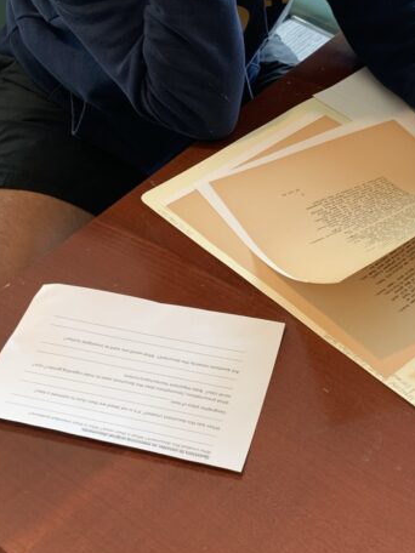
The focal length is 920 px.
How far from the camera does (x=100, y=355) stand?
2.54 feet

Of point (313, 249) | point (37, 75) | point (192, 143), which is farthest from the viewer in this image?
point (37, 75)

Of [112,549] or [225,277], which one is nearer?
[112,549]

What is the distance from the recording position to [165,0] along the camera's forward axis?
92 cm

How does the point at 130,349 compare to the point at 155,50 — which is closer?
the point at 130,349

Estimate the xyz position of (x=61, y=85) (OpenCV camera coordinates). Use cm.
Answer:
(-19, -25, 121)

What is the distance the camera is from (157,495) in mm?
685

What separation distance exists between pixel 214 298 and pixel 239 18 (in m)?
0.43

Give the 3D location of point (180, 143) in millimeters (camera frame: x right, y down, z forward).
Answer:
(-36, -177, 1217)

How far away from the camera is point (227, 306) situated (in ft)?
2.65

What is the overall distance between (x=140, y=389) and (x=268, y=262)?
158 mm

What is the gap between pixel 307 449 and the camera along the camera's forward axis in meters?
0.71

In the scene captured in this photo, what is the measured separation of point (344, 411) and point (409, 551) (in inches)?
4.7

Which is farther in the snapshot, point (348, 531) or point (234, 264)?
point (234, 264)

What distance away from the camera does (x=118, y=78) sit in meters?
1.01

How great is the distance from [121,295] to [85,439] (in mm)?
146

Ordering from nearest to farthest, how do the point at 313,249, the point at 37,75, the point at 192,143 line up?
the point at 313,249 → the point at 192,143 → the point at 37,75

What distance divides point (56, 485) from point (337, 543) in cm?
21

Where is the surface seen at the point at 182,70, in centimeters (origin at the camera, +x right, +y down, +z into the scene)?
(-3, -21, 94)

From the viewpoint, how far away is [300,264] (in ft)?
2.63

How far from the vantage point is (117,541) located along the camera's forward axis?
0.66 metres

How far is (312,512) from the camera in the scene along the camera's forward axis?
0.67 meters

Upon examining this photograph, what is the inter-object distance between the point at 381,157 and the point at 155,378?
350 mm
